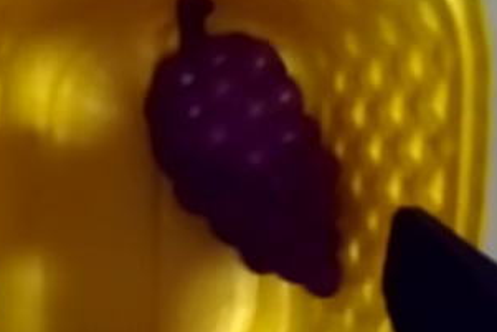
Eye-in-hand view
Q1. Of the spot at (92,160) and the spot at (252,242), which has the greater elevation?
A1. Of the spot at (92,160) and the spot at (252,242), the spot at (252,242) is higher.

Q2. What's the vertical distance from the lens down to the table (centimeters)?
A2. The camera is 27.1 cm above the table.

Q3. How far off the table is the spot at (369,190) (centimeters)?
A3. Relative to the table, the height of the spot at (369,190) is 4.0 cm.

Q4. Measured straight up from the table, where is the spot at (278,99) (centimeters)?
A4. The spot at (278,99) is 3.5 cm above the table.

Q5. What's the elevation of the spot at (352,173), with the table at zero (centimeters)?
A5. Measured up from the table, the spot at (352,173) is at 3.0 cm.

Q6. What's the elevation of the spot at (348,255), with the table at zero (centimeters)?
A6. Relative to the table, the height of the spot at (348,255) is 3.0 cm.

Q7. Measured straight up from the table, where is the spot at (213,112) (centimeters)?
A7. The spot at (213,112) is 3.6 cm above the table.

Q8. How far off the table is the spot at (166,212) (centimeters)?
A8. The spot at (166,212) is 0.0 cm above the table.

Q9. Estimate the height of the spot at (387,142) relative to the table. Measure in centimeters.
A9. Relative to the table, the height of the spot at (387,142) is 4.8 cm.

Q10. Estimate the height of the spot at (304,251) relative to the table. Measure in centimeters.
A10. Relative to the table, the height of the spot at (304,251) is 3.5 cm.

